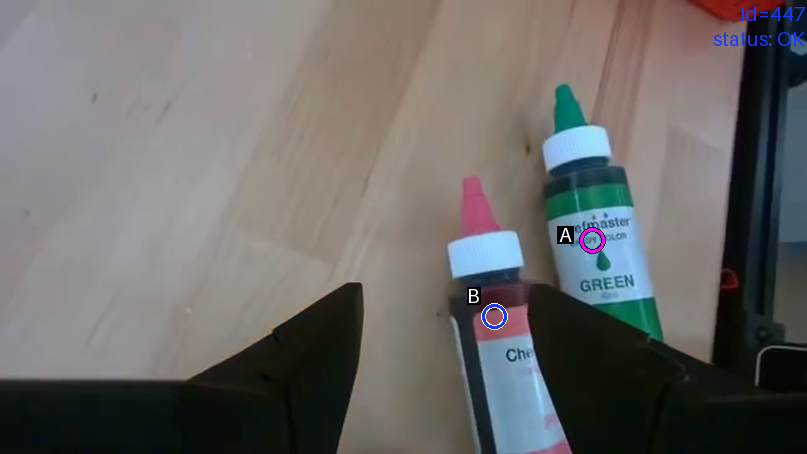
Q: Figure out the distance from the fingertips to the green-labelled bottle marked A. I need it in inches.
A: 3.5in
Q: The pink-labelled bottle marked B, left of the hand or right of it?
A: Right
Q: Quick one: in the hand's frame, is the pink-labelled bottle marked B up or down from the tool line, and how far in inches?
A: Down by 0.9in
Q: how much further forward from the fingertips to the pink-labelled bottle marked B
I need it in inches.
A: 1.2in
